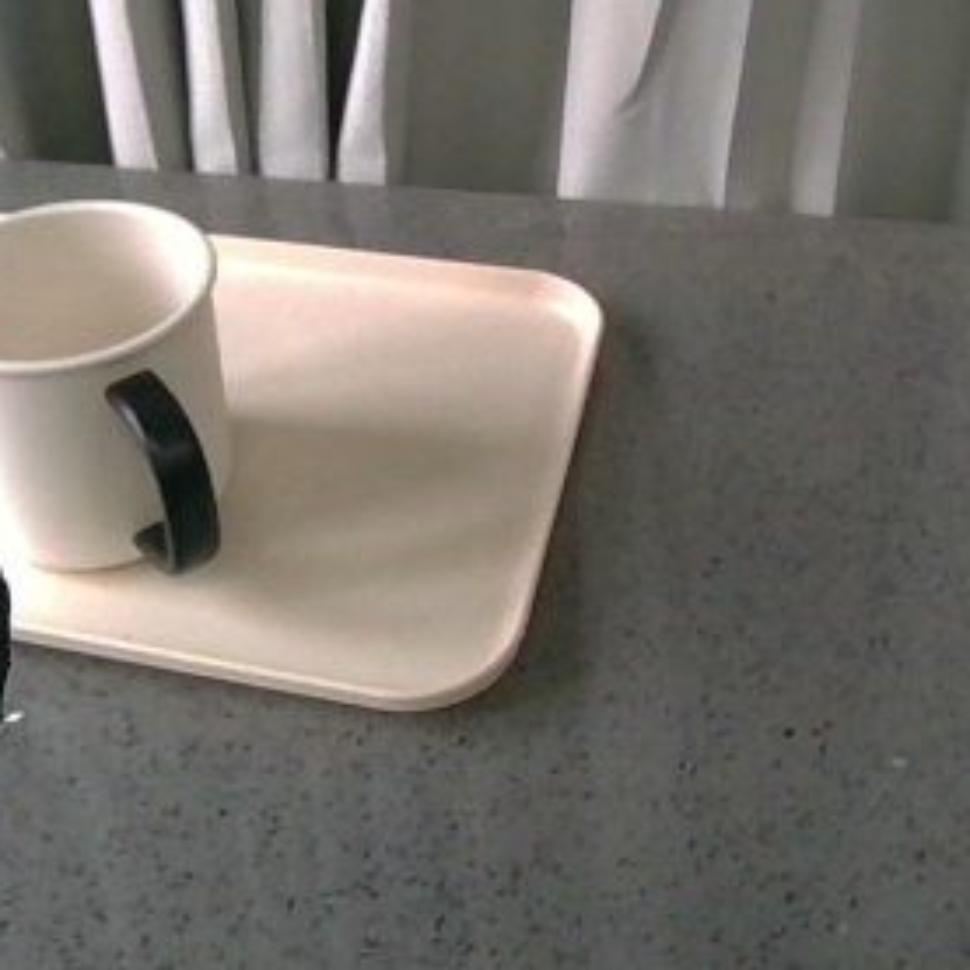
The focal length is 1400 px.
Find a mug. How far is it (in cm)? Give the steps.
Pixel: (64, 320)
Opposite edges: (51, 208), (81, 567)
Size in the image = sqrt((81 - 51)**2 + (567 - 208)**2) = 360 px
Real size ~ 11.5 cm
Depth = focal length * real size / size in the image = 1400 * 11.5 / 360 = 44.7 cm
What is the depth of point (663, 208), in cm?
64.4
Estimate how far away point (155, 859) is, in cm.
35.6
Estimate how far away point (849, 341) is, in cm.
55.0
